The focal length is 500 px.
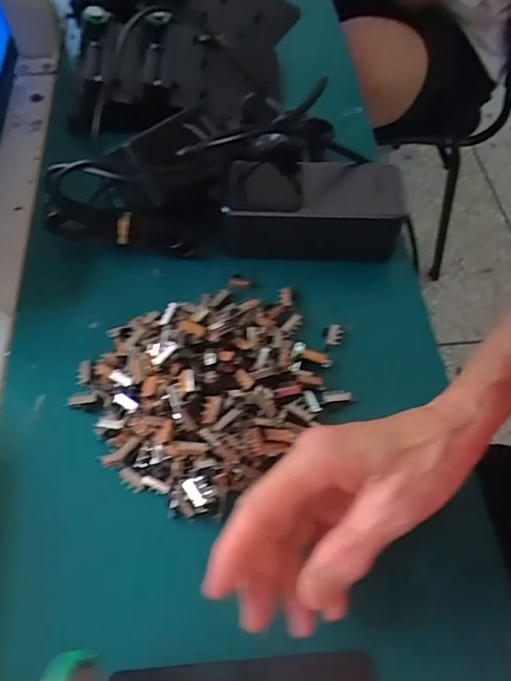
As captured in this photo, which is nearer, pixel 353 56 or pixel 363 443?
pixel 363 443

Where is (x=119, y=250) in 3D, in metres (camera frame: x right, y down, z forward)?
(-0.103, -0.068, 0.379)

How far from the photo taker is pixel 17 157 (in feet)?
1.469

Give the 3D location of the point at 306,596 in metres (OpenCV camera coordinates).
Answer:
(0.022, 0.112, 0.217)

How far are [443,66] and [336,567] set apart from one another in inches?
35.07

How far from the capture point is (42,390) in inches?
13.00

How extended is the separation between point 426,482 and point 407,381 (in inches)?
4.47

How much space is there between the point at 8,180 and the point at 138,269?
0.159 metres

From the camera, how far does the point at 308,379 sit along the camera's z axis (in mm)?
323

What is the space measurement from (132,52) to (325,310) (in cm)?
28.9

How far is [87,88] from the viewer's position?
420 mm

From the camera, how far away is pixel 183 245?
0.373 meters

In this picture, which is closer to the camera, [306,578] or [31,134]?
[306,578]

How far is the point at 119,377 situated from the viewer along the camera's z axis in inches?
12.39

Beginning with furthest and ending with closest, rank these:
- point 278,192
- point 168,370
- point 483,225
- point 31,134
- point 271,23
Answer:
point 483,225, point 271,23, point 31,134, point 278,192, point 168,370

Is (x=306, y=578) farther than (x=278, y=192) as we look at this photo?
No

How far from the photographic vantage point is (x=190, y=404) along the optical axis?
286 mm

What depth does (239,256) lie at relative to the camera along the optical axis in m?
0.380

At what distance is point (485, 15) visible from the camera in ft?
2.624

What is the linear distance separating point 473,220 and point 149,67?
1.227m

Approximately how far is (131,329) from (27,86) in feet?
1.061

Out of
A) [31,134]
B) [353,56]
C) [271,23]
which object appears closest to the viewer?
[31,134]

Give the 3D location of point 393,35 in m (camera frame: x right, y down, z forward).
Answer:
(0.208, -0.459, 0.756)
